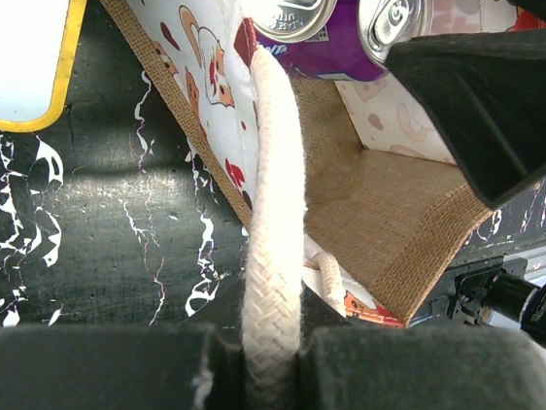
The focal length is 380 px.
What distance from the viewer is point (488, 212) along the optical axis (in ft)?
0.69

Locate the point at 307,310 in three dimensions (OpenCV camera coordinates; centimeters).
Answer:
(0.8, 2.3, 8.3)

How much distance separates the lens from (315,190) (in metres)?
0.32

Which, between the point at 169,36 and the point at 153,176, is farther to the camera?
the point at 153,176

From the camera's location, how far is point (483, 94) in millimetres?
136

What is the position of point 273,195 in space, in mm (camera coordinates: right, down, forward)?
(0, -2, 68)

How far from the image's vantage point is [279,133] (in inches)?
3.05

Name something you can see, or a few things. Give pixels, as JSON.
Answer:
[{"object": "cream rope handle", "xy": [274, 215]}]

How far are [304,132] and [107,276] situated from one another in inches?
7.22

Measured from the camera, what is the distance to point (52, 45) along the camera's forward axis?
166 mm

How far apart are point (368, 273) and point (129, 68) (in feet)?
0.63

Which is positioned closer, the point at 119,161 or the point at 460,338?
the point at 460,338

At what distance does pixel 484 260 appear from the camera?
1.843 ft

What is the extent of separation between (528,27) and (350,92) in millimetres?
131

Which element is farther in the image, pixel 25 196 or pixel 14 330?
pixel 25 196

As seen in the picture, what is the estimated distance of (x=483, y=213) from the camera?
21.0 centimetres

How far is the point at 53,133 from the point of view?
0.725 ft

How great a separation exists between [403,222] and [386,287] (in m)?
0.05
